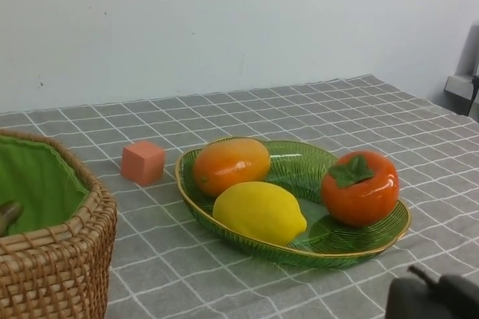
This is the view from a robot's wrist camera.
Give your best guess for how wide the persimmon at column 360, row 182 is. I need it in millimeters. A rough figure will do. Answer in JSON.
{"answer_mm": 80}

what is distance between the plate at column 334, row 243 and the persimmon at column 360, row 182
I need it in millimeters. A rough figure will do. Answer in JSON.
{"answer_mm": 69}

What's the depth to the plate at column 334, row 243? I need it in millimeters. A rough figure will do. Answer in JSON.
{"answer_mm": 612}

